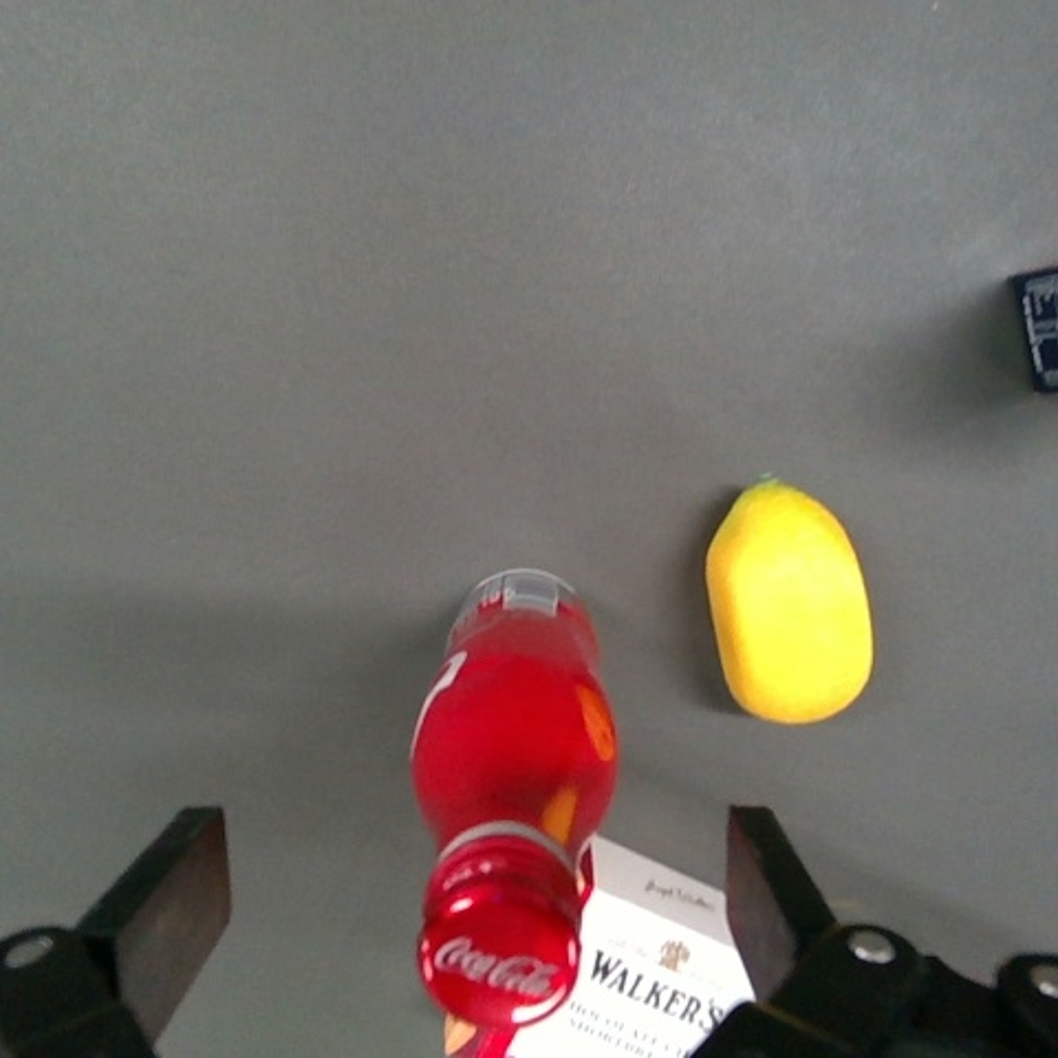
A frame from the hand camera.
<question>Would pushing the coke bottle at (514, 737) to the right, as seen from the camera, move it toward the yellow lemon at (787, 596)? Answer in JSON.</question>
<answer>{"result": "yes"}</answer>
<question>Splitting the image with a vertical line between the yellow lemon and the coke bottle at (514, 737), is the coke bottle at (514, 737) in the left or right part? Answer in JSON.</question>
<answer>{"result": "left"}</answer>
